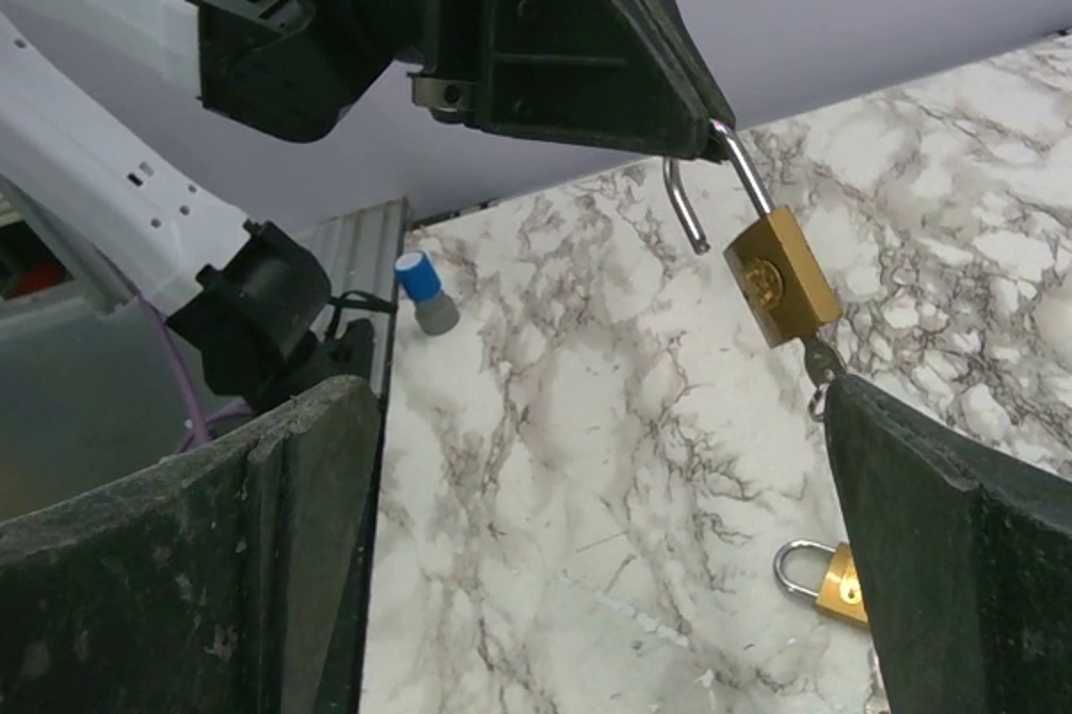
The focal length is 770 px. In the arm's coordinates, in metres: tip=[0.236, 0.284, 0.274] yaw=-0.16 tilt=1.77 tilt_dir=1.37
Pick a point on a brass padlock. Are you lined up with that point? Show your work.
Brass padlock: at (838, 599)
Where the gripper would land, going straight down: below the picture
Error right in the picture ~ 0.056 m
Error up in the picture ~ 0.090 m
Picture right, in the arm's axes = (cos(yaw), sin(yaw)) = (cos(-0.16), sin(-0.16)) = (0.987, -0.159)
Picture up, in the arm's axes = (-sin(yaw), cos(yaw)) = (0.159, 0.987)
Move = error right * picture right + error up * picture up = 0.056 * (0.987, -0.159) + 0.090 * (0.159, 0.987) = (0.070, 0.080) m
Target = tip + move = (0.236, 0.284) + (0.070, 0.080) = (0.306, 0.364) m
Distance to move = sqrt(0.070**2 + 0.080**2) = 0.106 m
Lined up (within 0.02 m)? 0.106 >= 0.02, so no
